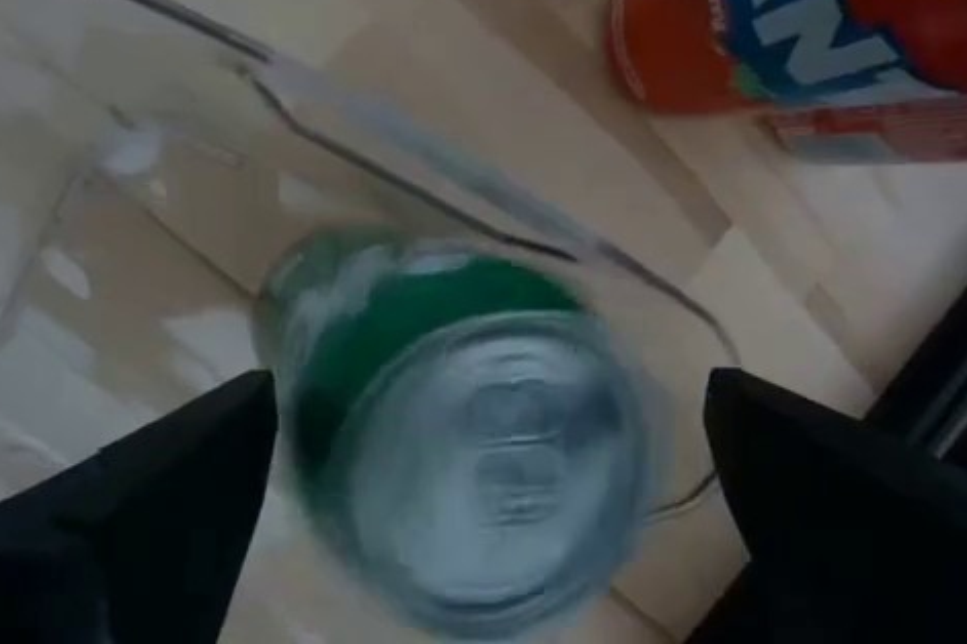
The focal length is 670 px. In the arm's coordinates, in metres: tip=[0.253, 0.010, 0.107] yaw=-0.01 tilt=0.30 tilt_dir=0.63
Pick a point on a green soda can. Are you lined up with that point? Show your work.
Green soda can: at (465, 411)
Where the gripper would land: (484, 392)
Error right in the image ≈ -0.006 m
Error up in the image ≈ 0.001 m
Image right, in the arm's axes = (cos(yaw), sin(yaw)) = (cos(-0.01), sin(-0.01)) = (1.000, -0.010)
Image up, in the arm's axes = (-sin(yaw), cos(yaw)) = (0.010, 1.000)
Move = error right × image right + error up × image up = -0.006 × (1.000, -0.010) + 0.001 × (0.010, 1.000) = (-0.006, 0.001) m
Goal = tip + move = (0.253, 0.010) + (-0.006, 0.001) = (0.247, 0.011) m
Length of the move = √((-0.006)² + 0.001²) = 0.006 m
Lined up (within 0.02 m)? 0.006 < 0.02, so yes
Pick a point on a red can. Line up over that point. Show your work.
Red can: at (793, 7)
Where the gripper would land: (484, 392)
Error right in the image ≈ 0.087 m
Error up in the image ≈ 0.073 m
Image right, in the arm's axes = (cos(yaw), sin(yaw)) = (cos(-0.01), sin(-0.01)) = (1.000, -0.010)
Image up, in the arm's axes = (-sin(yaw), cos(yaw)) = (0.010, 1.000)
Move = error right × image right + error up × image up = 0.087 × (1.000, -0.010) + 0.073 × (0.010, 1.000) = (0.088, 0.072) m
Goal = tip + move = (0.253, 0.010) + (0.088, 0.072) = (0.341, 0.082) m
Length of the move = √(0.088² + 0.072²) = 0.114 m
Lined up before the move (within 0.02 m)? 0.114 ≥ 0.02, so no
